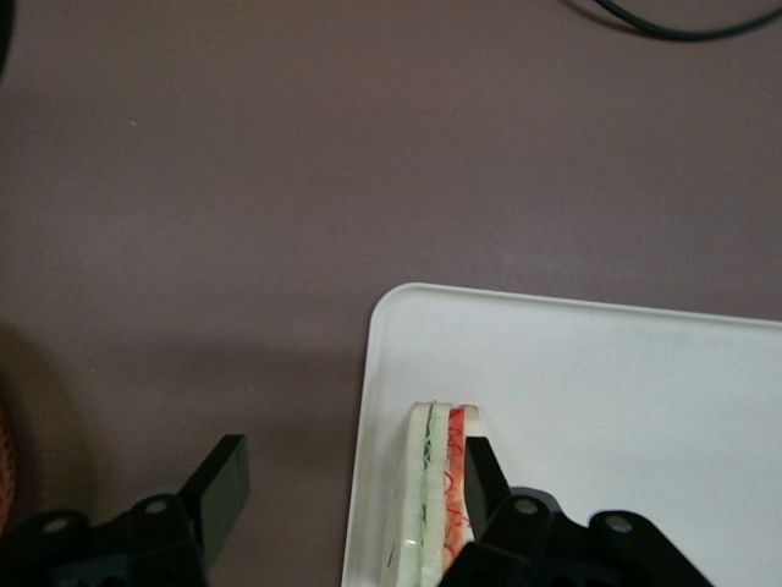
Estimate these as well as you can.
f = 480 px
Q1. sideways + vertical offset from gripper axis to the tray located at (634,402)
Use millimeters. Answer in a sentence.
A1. The sideways and vertical offset from the gripper's axis to the tray located at (634,402) is 192 mm to the right and 55 mm down.

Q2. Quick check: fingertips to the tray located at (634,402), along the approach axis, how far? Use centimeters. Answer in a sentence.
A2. The forward distance from the fingertips along the gripper's pointing direction to the tray located at (634,402) is 17.9 cm.

